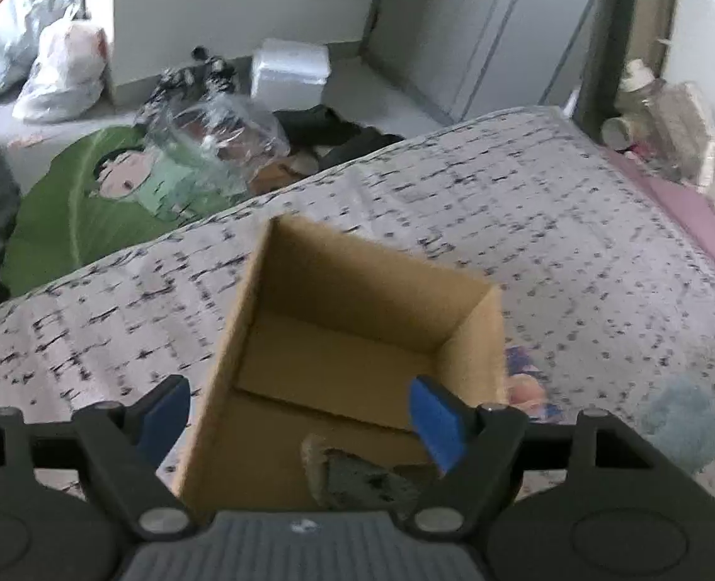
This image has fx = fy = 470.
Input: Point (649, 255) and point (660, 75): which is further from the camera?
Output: Point (660, 75), it's more distant.
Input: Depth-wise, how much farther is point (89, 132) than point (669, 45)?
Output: It's 20.9 centimeters farther away.
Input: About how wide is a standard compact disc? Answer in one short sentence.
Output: A standard compact disc is about 12 centimetres across.
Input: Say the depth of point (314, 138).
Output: About 114.0 centimeters from the camera.
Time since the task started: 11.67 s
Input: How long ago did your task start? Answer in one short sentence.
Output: My task started 11.67 s ago.
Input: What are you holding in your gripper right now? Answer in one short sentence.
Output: I don't appear to be holding anything, as my gripper's fingers are open.
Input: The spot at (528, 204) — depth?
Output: Depth: 49.4 centimeters.
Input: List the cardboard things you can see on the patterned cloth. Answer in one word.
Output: Box
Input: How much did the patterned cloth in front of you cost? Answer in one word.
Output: Unknown
